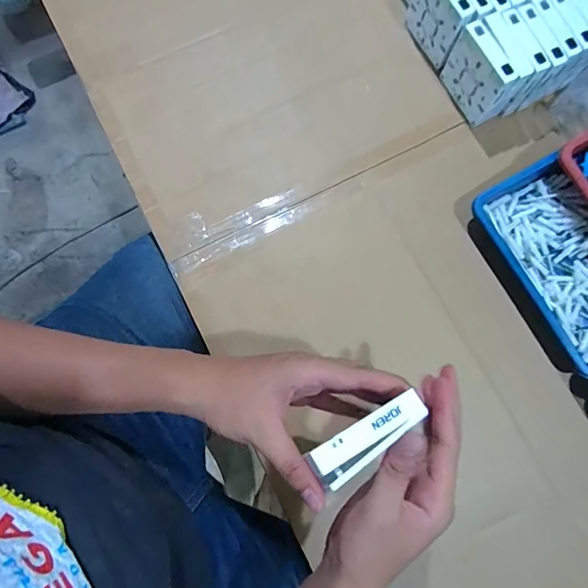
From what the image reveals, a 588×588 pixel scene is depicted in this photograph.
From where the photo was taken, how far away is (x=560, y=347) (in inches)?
19.40

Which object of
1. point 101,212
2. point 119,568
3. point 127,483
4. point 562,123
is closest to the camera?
point 119,568

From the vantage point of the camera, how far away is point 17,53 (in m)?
1.416

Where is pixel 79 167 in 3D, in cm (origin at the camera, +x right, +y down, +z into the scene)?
(-65.5, -38.5, 130.6)

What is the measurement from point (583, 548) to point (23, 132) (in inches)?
64.71

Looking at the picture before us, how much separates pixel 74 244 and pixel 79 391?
1084mm

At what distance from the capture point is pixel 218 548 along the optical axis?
414mm

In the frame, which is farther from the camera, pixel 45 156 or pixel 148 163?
pixel 45 156

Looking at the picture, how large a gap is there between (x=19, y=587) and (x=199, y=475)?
22.7cm

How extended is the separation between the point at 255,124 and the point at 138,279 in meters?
0.253

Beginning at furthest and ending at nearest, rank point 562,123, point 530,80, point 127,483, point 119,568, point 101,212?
point 101,212 > point 562,123 > point 530,80 > point 127,483 > point 119,568

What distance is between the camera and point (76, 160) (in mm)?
1315

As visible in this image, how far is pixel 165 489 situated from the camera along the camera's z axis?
384 mm

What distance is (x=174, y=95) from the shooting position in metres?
0.566

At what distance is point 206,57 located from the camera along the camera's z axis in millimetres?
579

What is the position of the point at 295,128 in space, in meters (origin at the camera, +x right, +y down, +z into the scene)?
(0.002, -0.218, 0.564)

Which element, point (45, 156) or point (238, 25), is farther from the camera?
point (45, 156)

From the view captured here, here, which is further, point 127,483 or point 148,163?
point 148,163

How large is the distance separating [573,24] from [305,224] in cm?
38.3

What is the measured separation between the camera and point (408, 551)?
0.998 ft

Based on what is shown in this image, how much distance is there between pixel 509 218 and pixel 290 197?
0.875ft

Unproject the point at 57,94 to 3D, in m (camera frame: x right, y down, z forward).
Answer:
(-0.758, -0.640, 1.370)

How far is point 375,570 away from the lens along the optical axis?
1.004 ft
